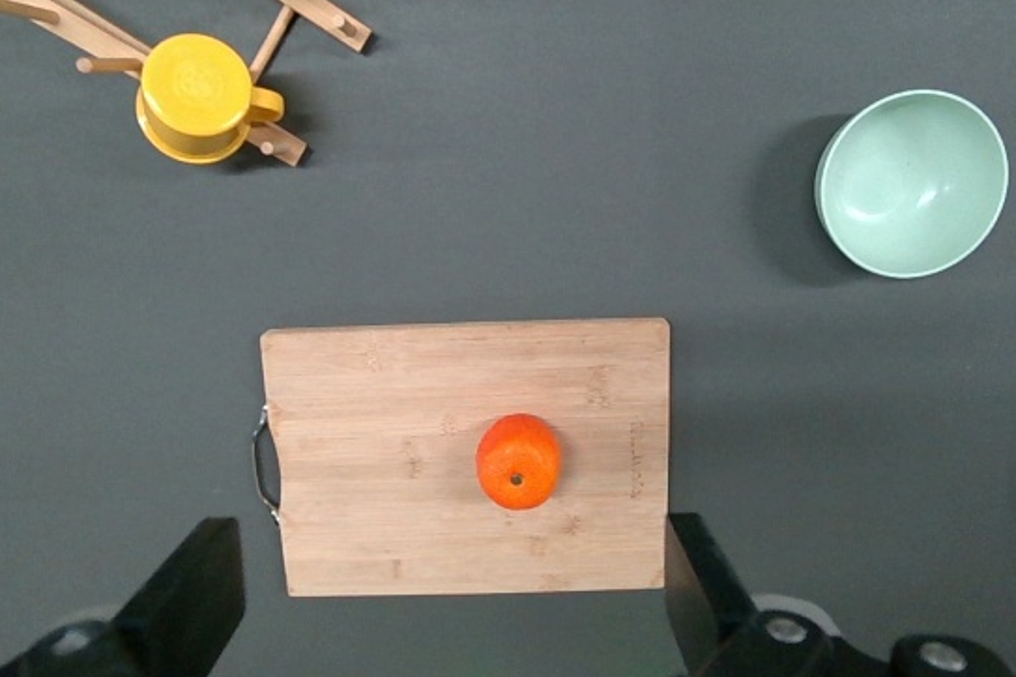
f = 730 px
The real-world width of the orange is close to 0.07 metres.
